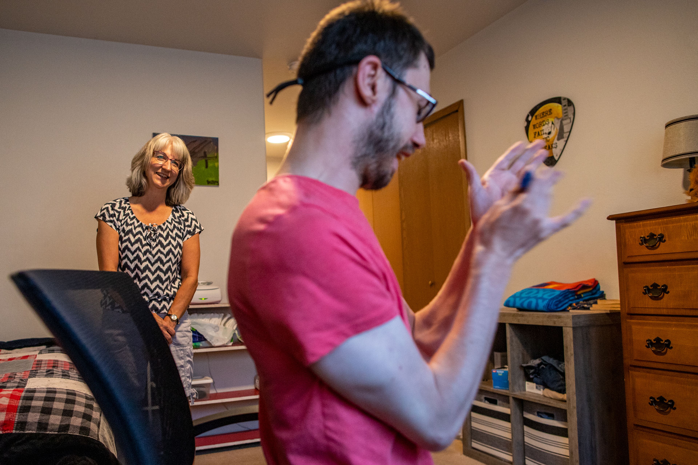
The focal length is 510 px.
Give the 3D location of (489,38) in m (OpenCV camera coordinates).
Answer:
(1.05, -1.45, 3.79)

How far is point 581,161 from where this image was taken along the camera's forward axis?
119 inches

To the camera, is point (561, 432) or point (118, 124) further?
point (118, 124)

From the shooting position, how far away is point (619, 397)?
250cm

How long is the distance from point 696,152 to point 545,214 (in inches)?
76.9

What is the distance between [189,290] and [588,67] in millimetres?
2577

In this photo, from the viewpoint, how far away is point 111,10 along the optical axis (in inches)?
138

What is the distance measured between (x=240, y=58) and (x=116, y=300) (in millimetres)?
3826

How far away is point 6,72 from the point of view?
3.68 meters

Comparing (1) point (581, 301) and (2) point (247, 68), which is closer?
(1) point (581, 301)

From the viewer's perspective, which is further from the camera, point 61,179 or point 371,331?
point 61,179

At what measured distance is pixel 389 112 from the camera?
78cm

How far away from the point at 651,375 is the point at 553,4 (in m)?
2.35

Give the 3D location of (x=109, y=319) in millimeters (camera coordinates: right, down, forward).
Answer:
(-405, 148, 857)

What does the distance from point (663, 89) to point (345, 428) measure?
107 inches

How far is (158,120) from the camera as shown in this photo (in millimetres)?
4031

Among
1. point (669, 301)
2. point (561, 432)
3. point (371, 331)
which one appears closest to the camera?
point (371, 331)

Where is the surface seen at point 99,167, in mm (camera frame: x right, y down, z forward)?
(-1871, -485, 3803)

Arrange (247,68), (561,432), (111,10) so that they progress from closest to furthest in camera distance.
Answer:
(561,432), (111,10), (247,68)

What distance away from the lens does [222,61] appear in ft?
14.0

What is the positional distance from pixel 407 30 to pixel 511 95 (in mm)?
3037

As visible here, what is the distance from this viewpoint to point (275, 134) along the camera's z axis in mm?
5910

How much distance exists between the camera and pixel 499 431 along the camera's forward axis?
2850 millimetres
